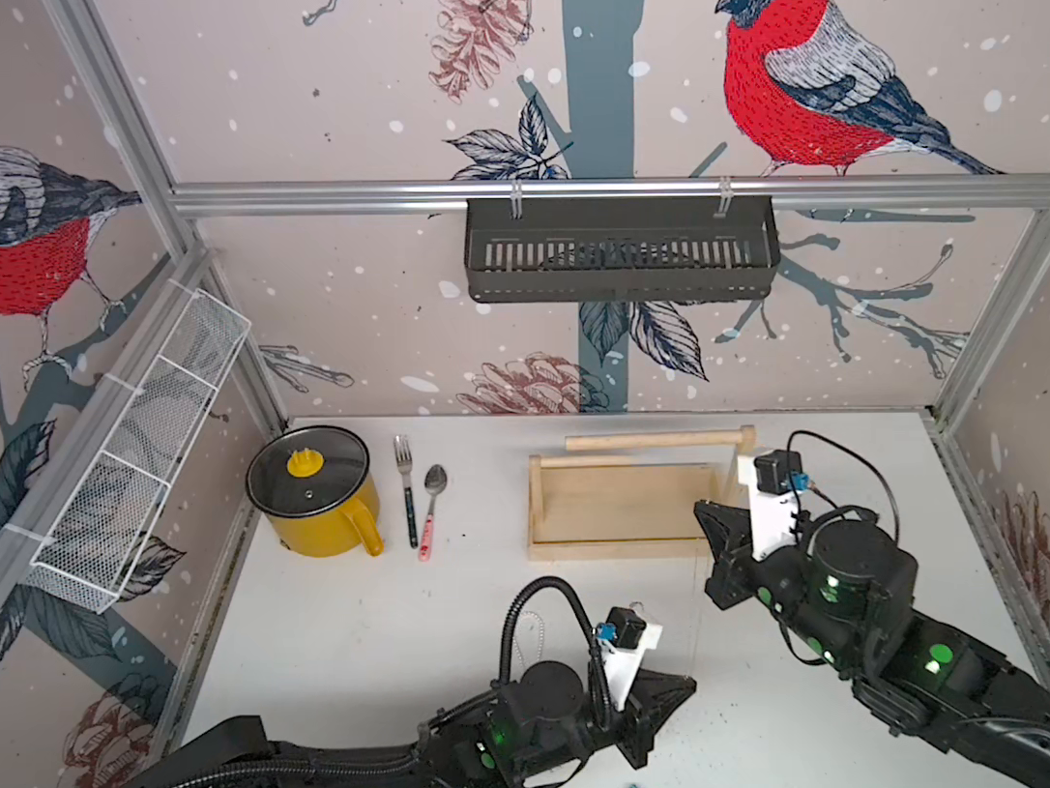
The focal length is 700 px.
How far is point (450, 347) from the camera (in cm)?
117.8
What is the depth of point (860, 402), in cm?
126.3
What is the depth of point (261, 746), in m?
0.479
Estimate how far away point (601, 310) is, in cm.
112.6
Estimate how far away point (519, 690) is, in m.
0.605
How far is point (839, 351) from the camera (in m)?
1.184
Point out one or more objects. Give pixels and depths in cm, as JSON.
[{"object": "white wire mesh shelf", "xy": [87, 559], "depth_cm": 73.3}, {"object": "fork with green handle", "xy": [401, 444], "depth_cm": 117.8}, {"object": "spoon with pink handle", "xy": [436, 478], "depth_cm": 113.0}, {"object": "yellow pot with glass lid", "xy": [319, 489], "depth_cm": 97.6}]
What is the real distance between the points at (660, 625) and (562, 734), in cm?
14.1
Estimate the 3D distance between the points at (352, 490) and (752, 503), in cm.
59.6
